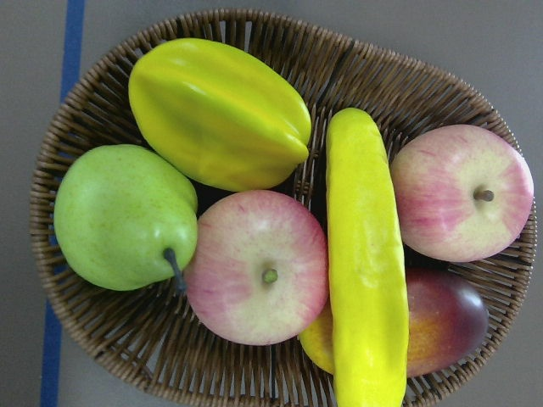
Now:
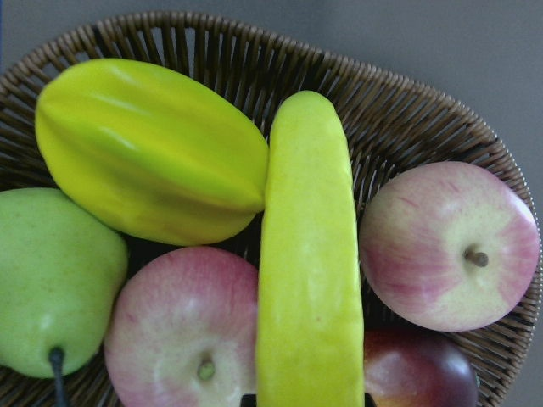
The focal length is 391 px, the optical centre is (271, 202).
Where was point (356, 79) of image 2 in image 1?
[379, 62]
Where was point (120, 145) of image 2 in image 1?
[210, 100]
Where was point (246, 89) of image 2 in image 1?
[288, 71]
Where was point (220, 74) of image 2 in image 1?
[268, 59]
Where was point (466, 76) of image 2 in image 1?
[463, 66]
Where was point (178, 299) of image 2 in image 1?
[253, 223]
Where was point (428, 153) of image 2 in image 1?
[436, 124]
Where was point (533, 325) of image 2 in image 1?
[531, 265]
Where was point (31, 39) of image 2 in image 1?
[113, 33]
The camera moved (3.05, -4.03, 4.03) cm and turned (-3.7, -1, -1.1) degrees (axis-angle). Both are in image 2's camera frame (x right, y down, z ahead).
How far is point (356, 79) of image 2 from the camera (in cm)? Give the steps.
Match in image 1: (379, 62)
Lens distortion: small
With the camera's turn undone = (379, 62) rotated by (3.7, 1, 1.1) degrees = (392, 34)
Disparity in y = 34 - 79 = -45 px
Pixels from centre = 34 - 202 = -168 px
Depth = (focal length * move down - pixels from centre * move ahead) / disparity = (391 * (-4.03) - (-168) * 4.03) / (-45) = (-1575.73 - (-677.04)) / (-45) = -898.69 / (-45) = 20.0 cm
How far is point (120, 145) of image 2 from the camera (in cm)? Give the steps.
Match in image 1: (210, 100)
Lens distortion: small
With the camera's turn undone = (210, 100) rotated by (3.7, 1, 1.1) degrees = (218, 72)
Disparity in x = 218 - 120 = 98 px
Pixels from centre = 218 - 271 = -53 px
Depth = (focal length * move right - pixels from centre * move ahead) / disparity = (391 * 3.05 - (-53) * 4.03) / 98 = (1192.55 - (-213.59)) / 98 = 1406.14 / 98 = 14.3 cm
